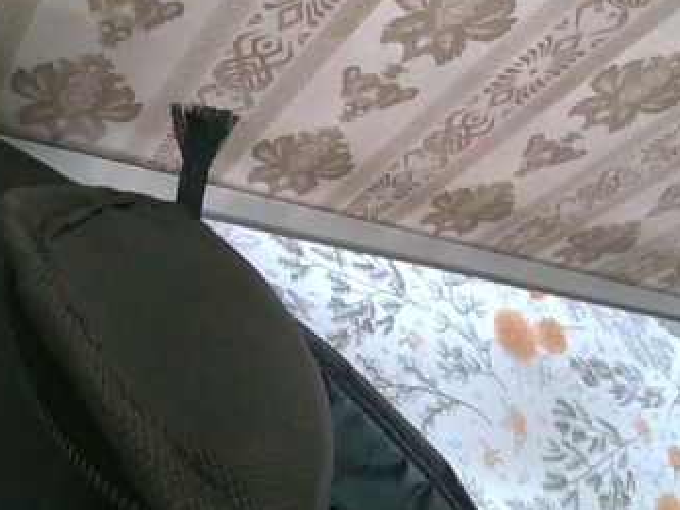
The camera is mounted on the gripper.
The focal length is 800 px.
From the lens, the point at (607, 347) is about 63cm away.
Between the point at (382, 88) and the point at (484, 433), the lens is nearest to the point at (382, 88).
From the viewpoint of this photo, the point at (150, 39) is 38cm away.
